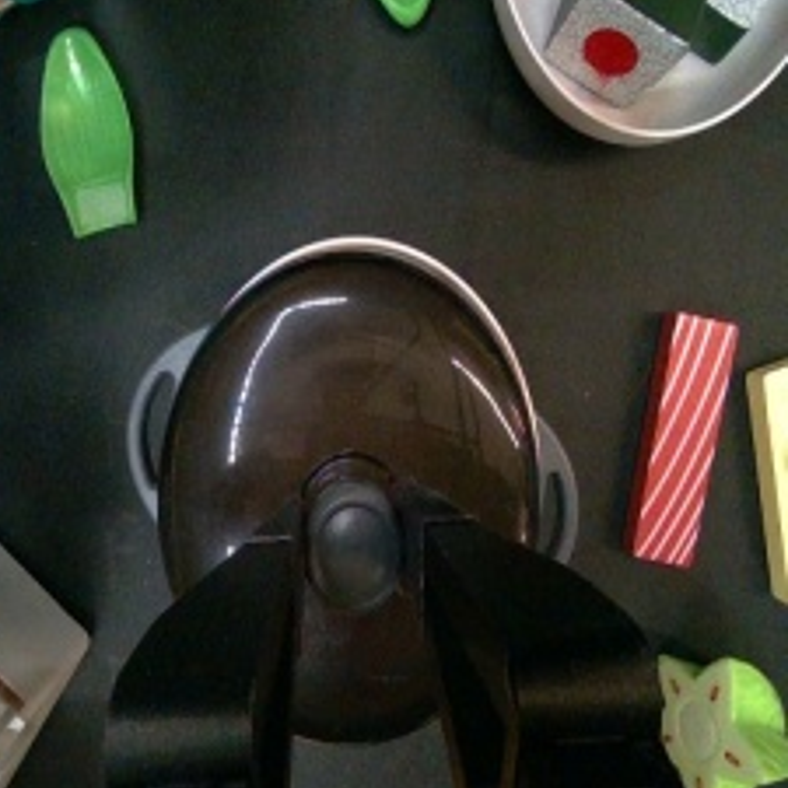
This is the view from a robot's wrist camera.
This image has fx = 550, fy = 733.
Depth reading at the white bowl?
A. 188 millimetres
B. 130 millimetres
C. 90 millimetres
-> A.
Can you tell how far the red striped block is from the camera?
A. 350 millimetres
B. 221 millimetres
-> B.
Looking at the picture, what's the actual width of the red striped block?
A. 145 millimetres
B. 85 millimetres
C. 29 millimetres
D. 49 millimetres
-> C.
